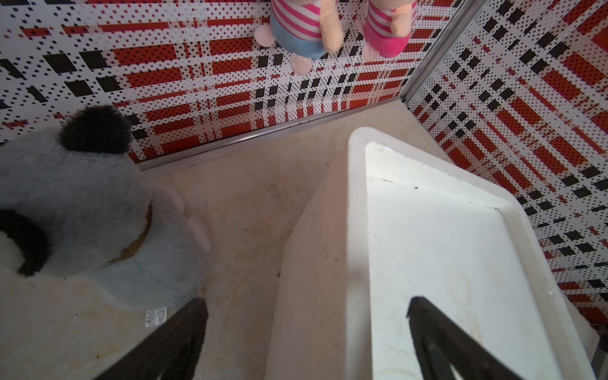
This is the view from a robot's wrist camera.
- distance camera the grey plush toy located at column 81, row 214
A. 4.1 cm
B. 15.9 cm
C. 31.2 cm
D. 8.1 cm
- B. 15.9 cm
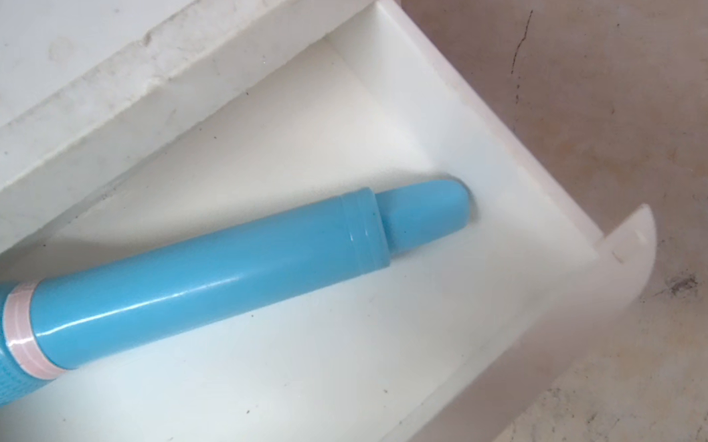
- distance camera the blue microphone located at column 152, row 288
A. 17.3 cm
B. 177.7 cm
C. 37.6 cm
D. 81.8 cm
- A. 17.3 cm
